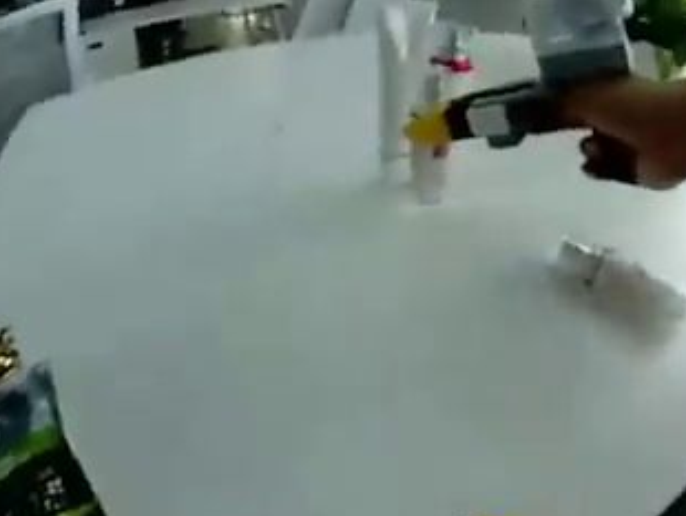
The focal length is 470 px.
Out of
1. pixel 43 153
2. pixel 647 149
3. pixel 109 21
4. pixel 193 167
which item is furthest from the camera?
pixel 109 21

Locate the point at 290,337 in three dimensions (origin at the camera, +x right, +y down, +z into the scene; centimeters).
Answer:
(-3.5, 5.2, 30.5)

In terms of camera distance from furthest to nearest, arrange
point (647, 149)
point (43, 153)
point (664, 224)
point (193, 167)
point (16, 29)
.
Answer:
point (16, 29), point (43, 153), point (193, 167), point (664, 224), point (647, 149)

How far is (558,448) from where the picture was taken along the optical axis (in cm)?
23.1

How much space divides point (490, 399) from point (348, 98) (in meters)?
0.55

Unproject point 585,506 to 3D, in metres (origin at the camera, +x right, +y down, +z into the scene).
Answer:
(0.129, 0.130, 0.201)

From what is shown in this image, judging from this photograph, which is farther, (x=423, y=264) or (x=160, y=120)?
(x=160, y=120)

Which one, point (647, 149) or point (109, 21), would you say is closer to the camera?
point (647, 149)

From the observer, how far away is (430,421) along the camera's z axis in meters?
0.25

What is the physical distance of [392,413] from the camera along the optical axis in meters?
0.26

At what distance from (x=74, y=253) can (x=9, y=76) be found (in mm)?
830

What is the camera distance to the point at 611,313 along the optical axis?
0.32 m

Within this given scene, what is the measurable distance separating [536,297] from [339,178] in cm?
23.8

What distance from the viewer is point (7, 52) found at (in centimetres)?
80.4

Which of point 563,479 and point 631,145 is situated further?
point 631,145

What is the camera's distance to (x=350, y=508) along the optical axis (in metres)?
0.21

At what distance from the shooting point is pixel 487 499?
0.21 meters

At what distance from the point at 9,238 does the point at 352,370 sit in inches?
16.32

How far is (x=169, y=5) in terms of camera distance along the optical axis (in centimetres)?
255.5

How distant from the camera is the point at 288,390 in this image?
271 millimetres

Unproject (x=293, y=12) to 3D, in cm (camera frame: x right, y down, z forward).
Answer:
(-32.4, -153.5, 263.4)

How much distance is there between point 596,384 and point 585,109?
0.18 m

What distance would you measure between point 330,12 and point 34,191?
1.57 metres
